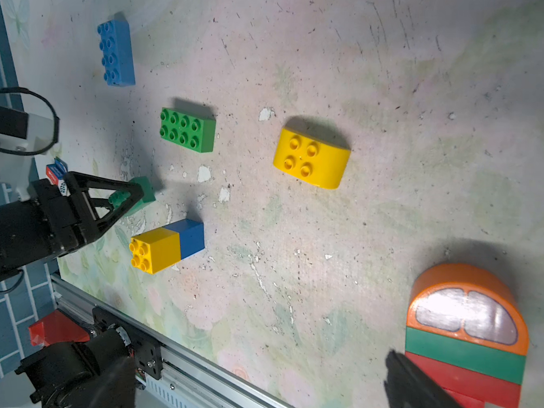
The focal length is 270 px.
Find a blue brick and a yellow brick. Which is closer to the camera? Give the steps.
Blue brick: at (114, 29), depth ≈ 32.3 cm
Yellow brick: at (313, 161), depth ≈ 22.1 cm
Compare the depths: 22.1 < 32.3
Closer to the camera: yellow brick
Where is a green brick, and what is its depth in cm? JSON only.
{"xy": [491, 362], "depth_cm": 17.3}
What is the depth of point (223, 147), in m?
0.294
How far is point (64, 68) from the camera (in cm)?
44.1
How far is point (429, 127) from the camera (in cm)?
19.1
